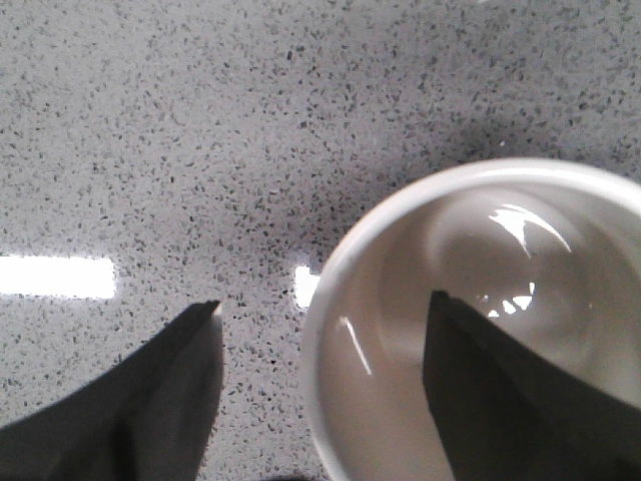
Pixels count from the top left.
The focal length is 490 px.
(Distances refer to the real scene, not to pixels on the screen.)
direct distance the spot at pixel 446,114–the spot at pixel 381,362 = 95 millimetres
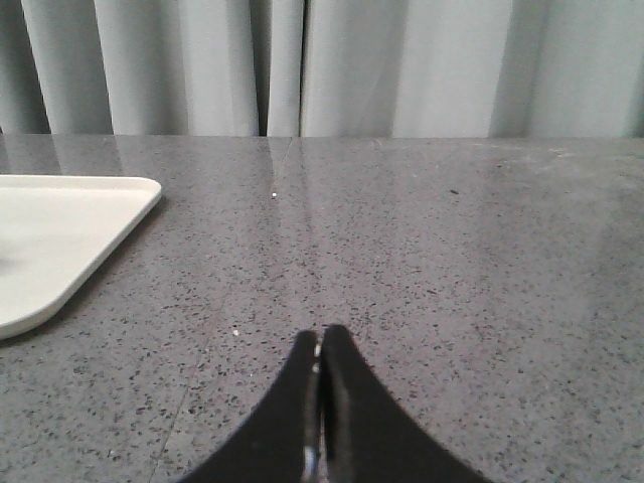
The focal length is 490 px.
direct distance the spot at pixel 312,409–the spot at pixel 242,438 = 13 millimetres
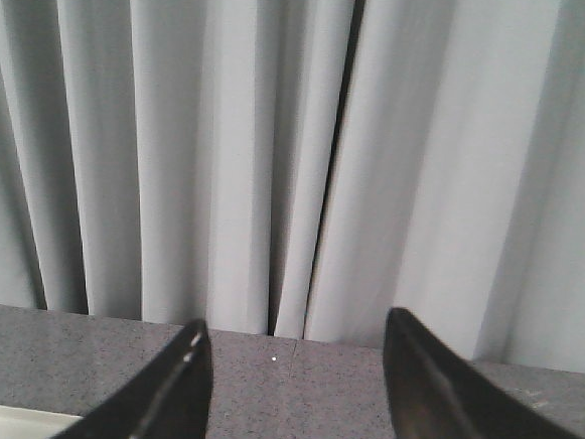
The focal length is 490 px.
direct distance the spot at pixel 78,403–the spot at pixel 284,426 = 236 millimetres
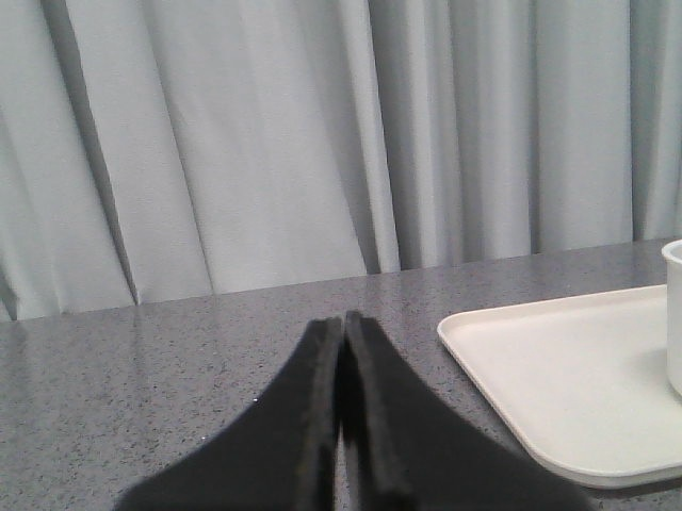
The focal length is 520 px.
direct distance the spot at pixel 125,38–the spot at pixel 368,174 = 304 millimetres
